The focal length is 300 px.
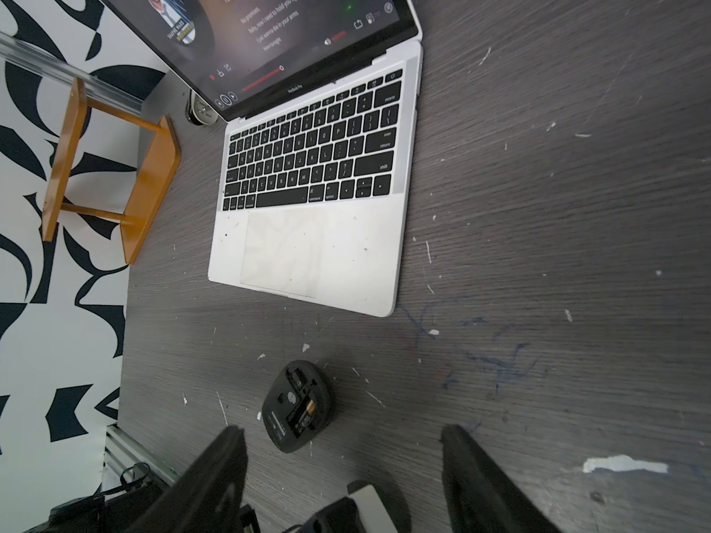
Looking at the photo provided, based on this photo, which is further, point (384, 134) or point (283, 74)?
point (283, 74)

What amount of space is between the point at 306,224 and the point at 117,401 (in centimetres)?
69.5

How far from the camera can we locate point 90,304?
0.647m

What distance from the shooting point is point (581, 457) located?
0.165m

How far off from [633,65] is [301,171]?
0.261m

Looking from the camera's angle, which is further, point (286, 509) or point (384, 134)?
point (286, 509)

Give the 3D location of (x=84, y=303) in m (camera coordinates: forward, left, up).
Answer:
(0.639, 0.596, -0.076)

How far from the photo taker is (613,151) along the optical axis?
0.171 metres

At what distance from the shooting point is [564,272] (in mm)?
178

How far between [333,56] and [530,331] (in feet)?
0.895

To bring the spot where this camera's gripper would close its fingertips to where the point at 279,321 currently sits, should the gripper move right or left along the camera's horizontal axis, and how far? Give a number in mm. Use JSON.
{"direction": "left", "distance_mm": 84}

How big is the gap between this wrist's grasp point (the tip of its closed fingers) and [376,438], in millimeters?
168

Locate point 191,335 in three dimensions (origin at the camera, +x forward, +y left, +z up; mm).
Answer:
(451, 253, -99)

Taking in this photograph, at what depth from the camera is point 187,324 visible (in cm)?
46.2

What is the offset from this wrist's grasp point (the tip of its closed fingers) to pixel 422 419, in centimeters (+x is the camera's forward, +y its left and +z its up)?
(12.6, -5.1, -5.4)

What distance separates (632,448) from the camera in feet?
0.504

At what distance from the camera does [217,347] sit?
0.401 meters

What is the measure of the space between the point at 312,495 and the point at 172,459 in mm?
308

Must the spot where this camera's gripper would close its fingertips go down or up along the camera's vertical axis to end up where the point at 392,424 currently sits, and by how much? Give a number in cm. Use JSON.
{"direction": "down", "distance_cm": 6.5}

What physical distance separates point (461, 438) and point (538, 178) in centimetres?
16.8

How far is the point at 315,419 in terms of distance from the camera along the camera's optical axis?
24.7 cm

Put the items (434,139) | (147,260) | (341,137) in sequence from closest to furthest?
(434,139), (341,137), (147,260)

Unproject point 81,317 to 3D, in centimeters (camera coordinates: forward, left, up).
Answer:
(63.6, 59.8, -10.5)

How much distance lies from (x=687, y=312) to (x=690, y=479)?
0.072 meters

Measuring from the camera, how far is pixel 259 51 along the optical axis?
0.302m

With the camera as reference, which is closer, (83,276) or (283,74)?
(283,74)

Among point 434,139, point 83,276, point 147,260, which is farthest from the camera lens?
point 83,276
